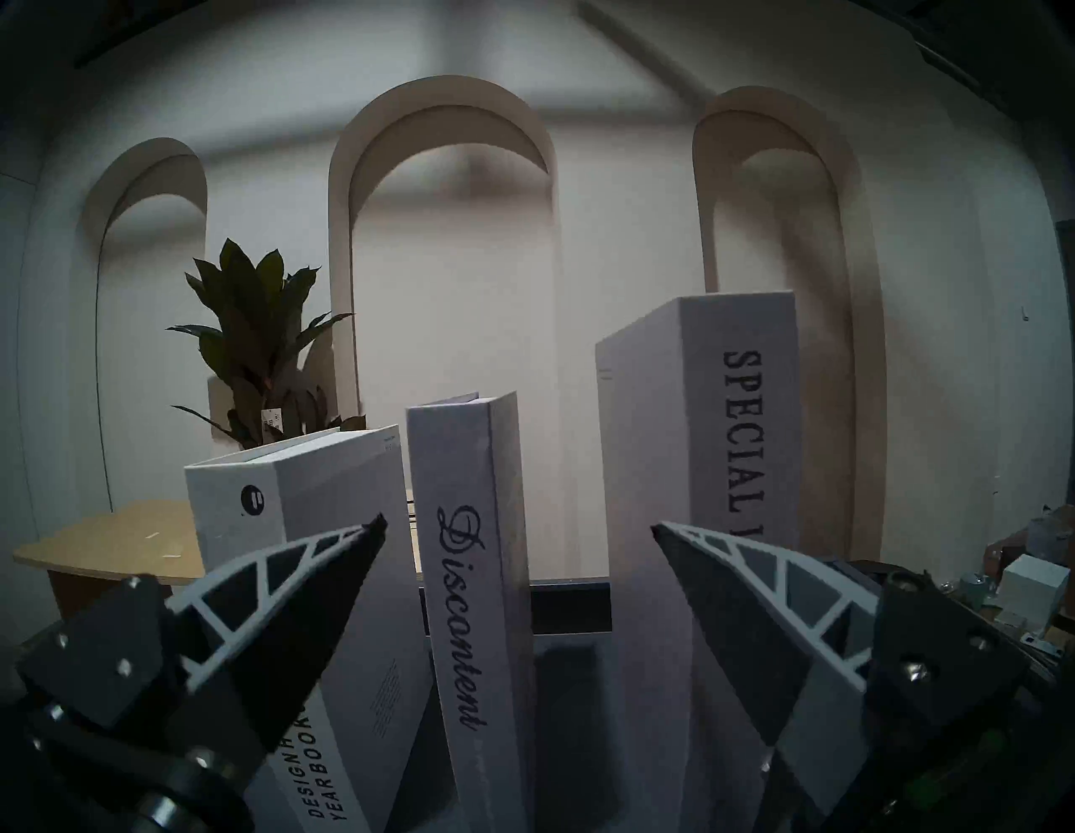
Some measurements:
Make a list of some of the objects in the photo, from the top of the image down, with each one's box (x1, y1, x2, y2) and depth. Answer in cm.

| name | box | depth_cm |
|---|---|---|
| green potted plant | [168, 238, 365, 448] | 112.7 |
| white box | [595, 292, 801, 831] | 12.8 |
| white box | [406, 392, 535, 833] | 14.2 |
| white box | [185, 426, 432, 833] | 16.4 |

